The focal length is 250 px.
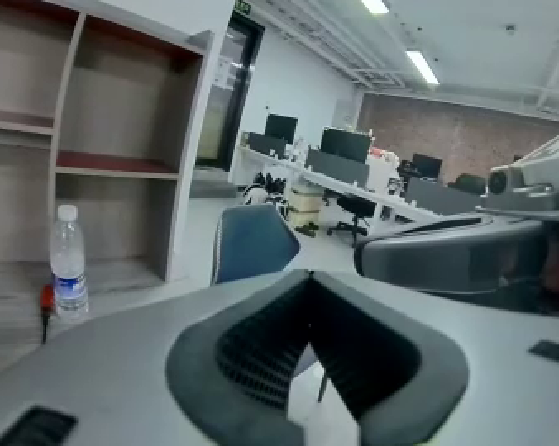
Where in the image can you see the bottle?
(68,265)

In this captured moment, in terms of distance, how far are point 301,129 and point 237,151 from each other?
139.3cm

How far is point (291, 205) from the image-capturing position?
3.10 meters

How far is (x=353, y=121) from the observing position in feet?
16.33

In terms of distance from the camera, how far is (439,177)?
4.22 meters

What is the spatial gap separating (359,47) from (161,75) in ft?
12.56

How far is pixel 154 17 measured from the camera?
1.377ft

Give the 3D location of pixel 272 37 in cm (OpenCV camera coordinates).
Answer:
(-17.8, -286.5, 319.0)

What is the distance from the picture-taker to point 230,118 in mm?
3573

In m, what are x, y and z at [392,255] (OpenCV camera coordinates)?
(0.058, 0.019, 0.124)

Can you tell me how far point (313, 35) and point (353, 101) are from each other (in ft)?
6.34

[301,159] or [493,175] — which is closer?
[493,175]

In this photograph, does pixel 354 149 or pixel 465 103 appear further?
pixel 465 103

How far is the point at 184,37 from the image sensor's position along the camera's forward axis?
0.47 meters

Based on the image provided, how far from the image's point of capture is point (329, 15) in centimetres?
238.9

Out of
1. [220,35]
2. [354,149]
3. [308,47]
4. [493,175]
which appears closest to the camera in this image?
[493,175]

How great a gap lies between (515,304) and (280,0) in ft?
12.59

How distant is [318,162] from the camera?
276.3cm
